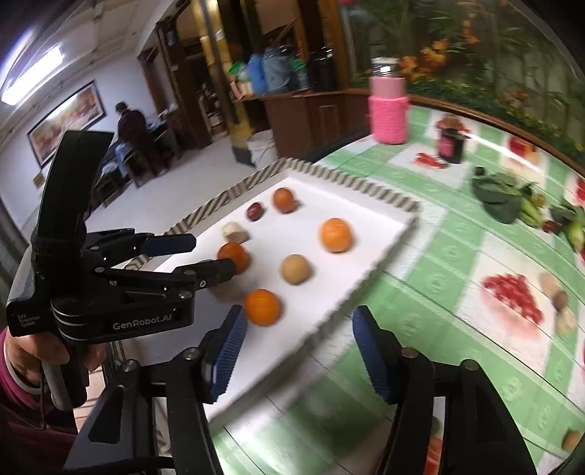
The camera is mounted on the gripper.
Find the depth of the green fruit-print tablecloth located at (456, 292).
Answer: 6.8 inches
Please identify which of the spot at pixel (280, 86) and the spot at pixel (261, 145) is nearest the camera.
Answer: the spot at pixel (280, 86)
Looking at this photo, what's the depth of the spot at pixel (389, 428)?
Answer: 4.4 inches
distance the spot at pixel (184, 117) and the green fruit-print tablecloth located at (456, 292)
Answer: 153.9 inches
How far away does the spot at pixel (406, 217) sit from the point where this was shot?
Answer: 8.8 inches
